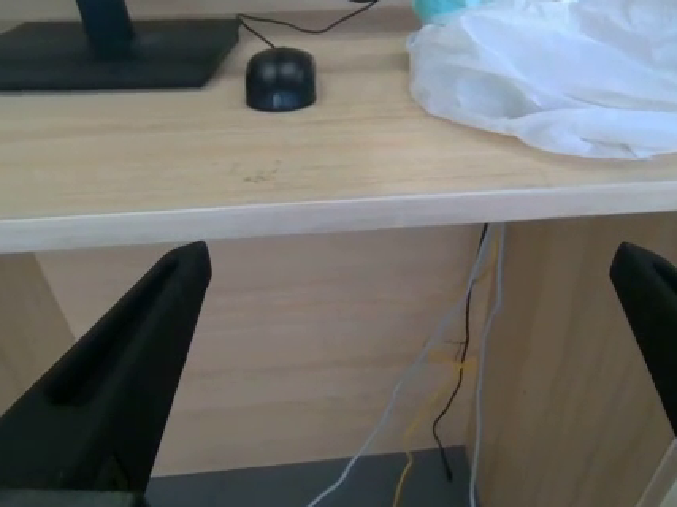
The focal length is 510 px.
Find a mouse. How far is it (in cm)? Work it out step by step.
Location: (279, 68)
Opposite edges: (246, 80), (314, 80)
Apparent size = 314 − 246 = 68 px
Physical size ≈ 4.9 cm
Depth = focal length × physical size ÷ apparent size = 510 × 4.9 ÷ 68 = 36.8 cm
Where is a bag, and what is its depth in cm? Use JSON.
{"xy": [639, 72], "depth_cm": 28.2}
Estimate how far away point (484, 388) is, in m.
0.99
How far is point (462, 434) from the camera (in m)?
1.17
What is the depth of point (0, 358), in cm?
70.7
